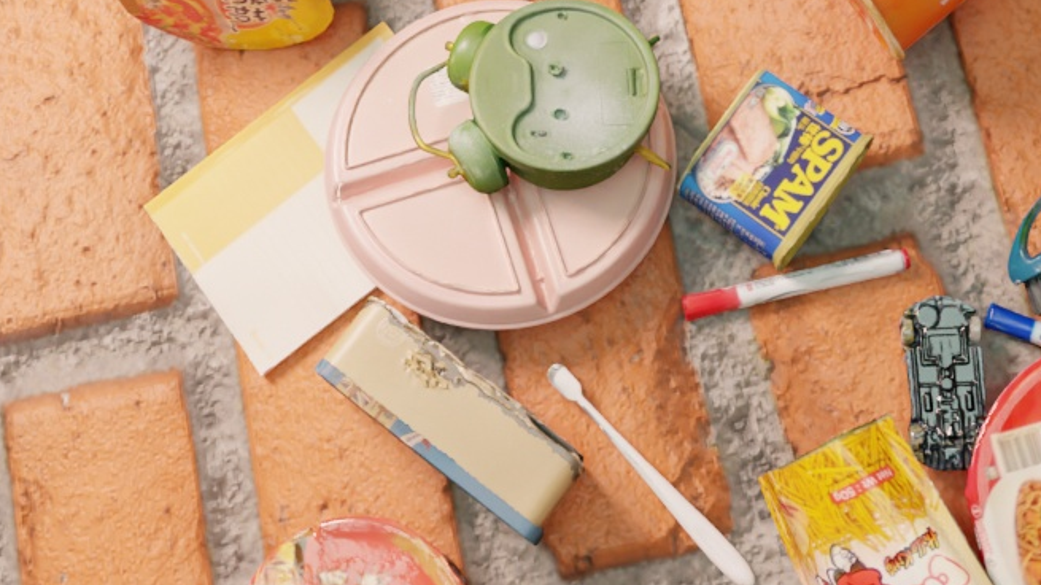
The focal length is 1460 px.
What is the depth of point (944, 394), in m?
0.88
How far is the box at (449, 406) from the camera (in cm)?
89.0
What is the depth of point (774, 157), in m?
0.90
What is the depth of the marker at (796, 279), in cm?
92.4
